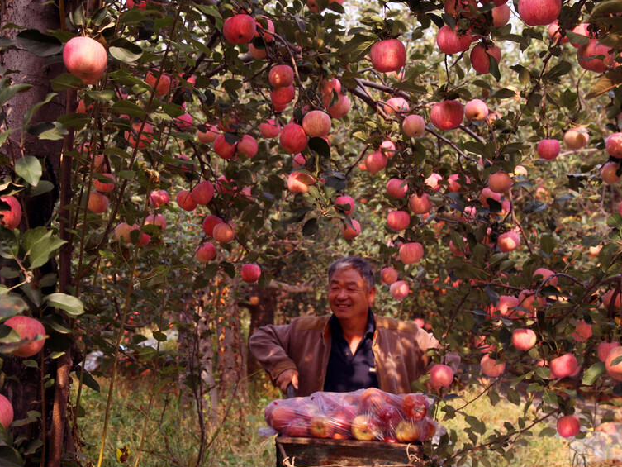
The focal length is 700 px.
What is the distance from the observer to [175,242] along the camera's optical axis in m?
3.24

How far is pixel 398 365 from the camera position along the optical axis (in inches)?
125

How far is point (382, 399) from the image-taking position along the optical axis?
240 cm

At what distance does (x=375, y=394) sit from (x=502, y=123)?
3.38 ft

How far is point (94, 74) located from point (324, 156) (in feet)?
3.22

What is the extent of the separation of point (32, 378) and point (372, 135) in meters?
1.33

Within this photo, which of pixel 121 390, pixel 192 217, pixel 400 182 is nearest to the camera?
pixel 400 182

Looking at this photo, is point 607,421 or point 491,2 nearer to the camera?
point 491,2

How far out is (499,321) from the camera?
88.9 inches

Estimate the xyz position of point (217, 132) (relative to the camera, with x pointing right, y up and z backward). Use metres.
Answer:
(-0.34, 0.37, -2.53)

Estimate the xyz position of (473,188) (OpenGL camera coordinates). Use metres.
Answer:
(0.56, 0.15, -2.41)

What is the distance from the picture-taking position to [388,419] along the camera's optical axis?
2.35 meters

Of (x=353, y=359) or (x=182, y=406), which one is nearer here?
(x=353, y=359)

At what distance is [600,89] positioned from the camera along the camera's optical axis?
1.48m

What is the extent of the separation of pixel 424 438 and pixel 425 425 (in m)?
0.04

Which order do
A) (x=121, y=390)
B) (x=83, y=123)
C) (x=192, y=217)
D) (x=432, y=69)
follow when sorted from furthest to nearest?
(x=121, y=390), (x=192, y=217), (x=432, y=69), (x=83, y=123)

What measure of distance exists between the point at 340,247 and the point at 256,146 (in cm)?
395

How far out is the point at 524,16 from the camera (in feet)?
4.76

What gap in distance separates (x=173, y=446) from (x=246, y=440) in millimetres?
999

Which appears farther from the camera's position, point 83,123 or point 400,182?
point 400,182

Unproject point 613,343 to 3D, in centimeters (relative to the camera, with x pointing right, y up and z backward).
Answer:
(89, -32, -207)

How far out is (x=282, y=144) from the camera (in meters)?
2.09

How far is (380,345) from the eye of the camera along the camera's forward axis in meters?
3.21
